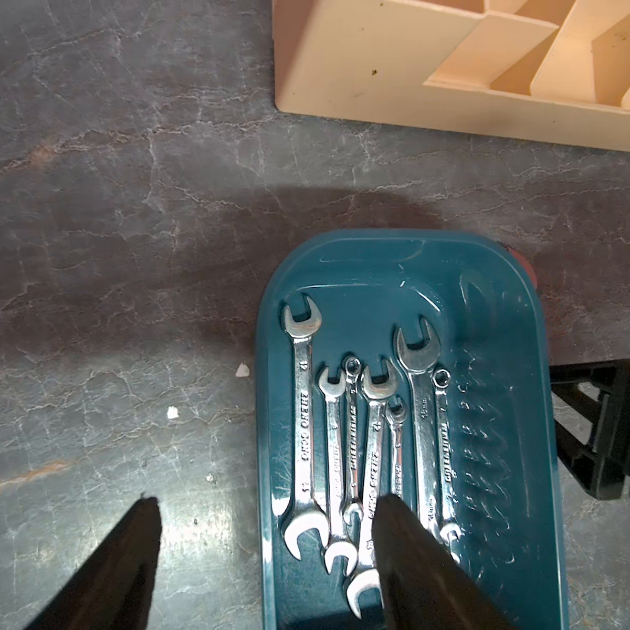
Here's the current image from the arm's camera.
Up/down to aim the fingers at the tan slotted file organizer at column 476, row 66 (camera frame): up
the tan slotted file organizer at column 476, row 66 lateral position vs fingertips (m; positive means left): -0.15
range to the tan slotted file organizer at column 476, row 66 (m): 0.25
